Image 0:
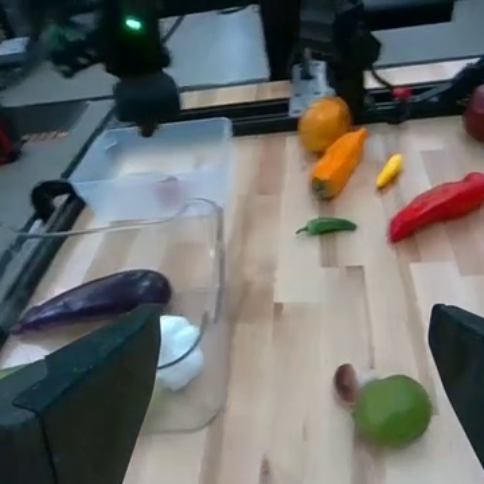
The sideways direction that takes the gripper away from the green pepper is left.
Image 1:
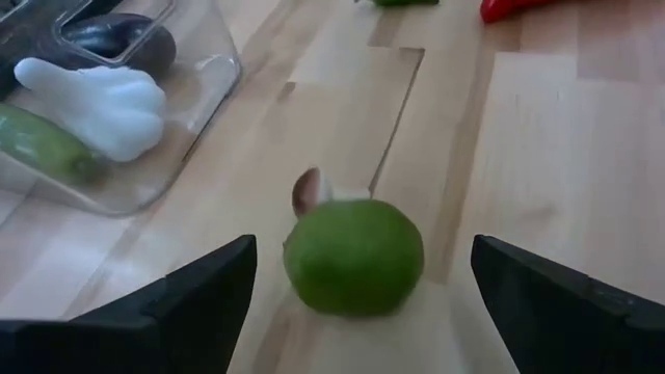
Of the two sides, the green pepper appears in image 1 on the left.
